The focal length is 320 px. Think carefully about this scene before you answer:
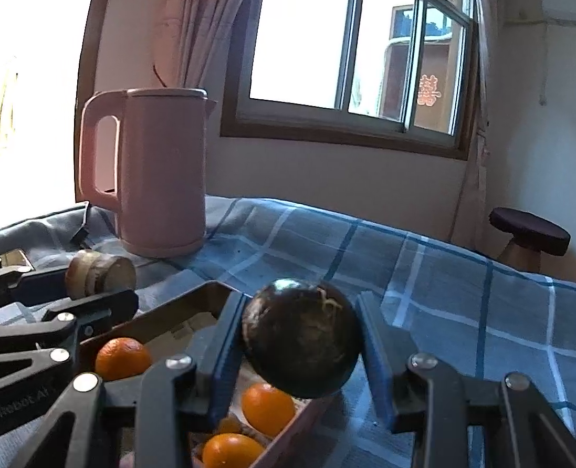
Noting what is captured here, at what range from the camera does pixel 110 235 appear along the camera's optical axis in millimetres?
454

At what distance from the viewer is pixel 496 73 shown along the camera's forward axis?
6.122 ft

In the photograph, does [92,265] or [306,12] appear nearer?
[92,265]

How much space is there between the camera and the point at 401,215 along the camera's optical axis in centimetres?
191.9

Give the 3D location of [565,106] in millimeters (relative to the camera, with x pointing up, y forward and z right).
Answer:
(912, 1559, 2035)

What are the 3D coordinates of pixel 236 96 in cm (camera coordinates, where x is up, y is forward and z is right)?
(51.7, 112.8, -20.0)

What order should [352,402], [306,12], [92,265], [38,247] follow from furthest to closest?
[306,12], [38,247], [352,402], [92,265]

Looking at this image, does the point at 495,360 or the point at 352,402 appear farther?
the point at 495,360

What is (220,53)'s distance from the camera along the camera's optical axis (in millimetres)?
1022

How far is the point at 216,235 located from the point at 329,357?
1.400 feet

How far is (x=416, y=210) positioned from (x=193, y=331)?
76.67 inches

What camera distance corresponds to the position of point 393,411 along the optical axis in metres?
0.07

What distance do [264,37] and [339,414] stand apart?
53.48 inches

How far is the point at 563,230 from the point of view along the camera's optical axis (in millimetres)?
1568

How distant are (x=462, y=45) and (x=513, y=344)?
7.657 ft

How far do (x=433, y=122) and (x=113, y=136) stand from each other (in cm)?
198.8

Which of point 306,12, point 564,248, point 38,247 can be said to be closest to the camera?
point 38,247

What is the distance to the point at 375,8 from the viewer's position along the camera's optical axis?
1386 mm

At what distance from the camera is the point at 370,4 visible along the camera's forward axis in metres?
1.36

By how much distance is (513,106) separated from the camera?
6.356 ft

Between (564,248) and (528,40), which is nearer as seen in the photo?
(564,248)

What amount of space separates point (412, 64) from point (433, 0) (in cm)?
52.4

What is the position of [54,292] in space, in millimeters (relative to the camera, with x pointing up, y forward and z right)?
(-34, 144, -131)
